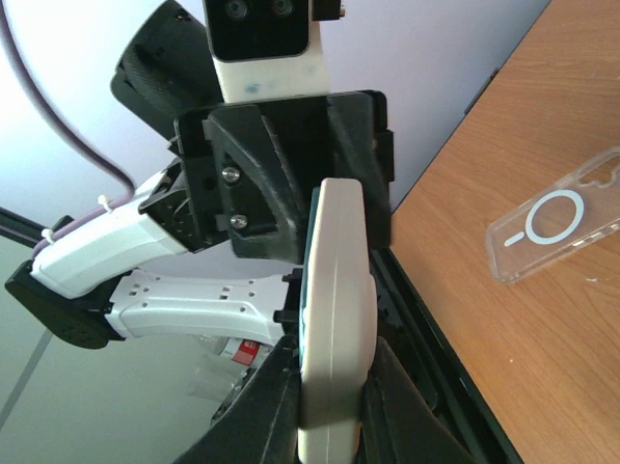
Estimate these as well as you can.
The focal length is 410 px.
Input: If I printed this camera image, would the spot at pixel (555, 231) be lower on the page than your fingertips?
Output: No.
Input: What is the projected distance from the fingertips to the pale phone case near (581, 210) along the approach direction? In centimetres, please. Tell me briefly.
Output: Roughly 24.1cm ahead of the tips.
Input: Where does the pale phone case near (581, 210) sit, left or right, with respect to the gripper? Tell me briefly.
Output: Confirmed: right.
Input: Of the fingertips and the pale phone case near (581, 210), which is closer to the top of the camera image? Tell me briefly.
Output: The pale phone case near (581, 210) is nearer the top of the camera image than the fingertips.
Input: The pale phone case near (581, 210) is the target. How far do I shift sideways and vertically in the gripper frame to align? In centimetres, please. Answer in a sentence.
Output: Shift 21.3cm right and 8.5cm down.
